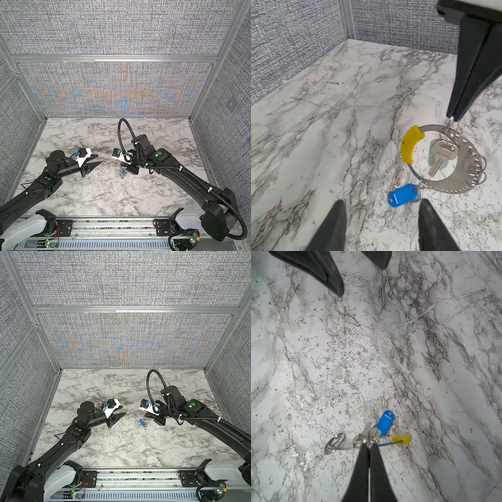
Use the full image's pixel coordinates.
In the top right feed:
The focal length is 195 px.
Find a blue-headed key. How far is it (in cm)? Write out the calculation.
Position in the image: (404, 194)
Edge pixels: (388, 201), (418, 189)
Span in the image = √((418 - 388)² + (201 - 189)²) = 32 px
Physical span ≈ 5.1 cm
Distance from the camera = focal length × physical span / span in the image = 195 × 5.1 / 32 = 31.1 cm
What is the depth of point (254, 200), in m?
0.328
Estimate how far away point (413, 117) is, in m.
0.447
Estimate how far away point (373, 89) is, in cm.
54.3
